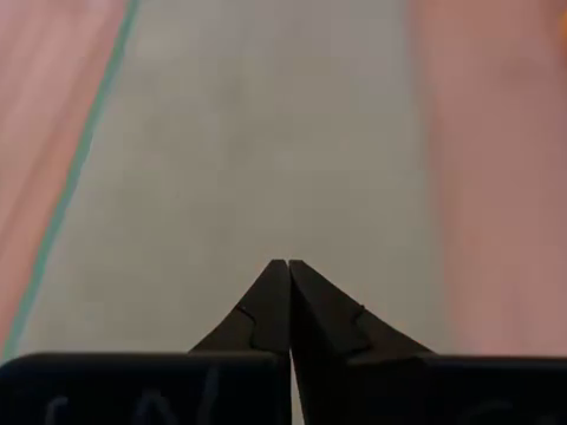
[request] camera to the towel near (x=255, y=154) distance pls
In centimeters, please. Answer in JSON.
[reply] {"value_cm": 19.8}
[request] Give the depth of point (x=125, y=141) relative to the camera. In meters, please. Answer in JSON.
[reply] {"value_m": 0.196}
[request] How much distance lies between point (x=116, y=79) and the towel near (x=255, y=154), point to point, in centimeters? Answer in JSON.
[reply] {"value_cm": 9.6}
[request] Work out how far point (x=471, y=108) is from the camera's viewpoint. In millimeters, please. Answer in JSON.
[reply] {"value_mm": 224}
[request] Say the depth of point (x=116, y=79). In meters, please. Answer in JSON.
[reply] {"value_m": 0.216}
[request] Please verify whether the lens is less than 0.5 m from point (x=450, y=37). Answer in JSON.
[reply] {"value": true}
